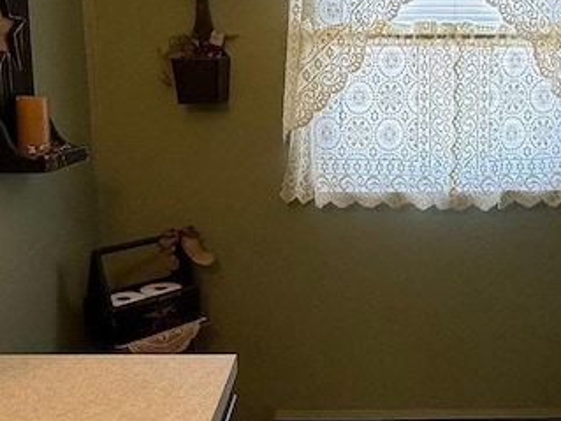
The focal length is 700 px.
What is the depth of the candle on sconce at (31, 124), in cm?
172.6
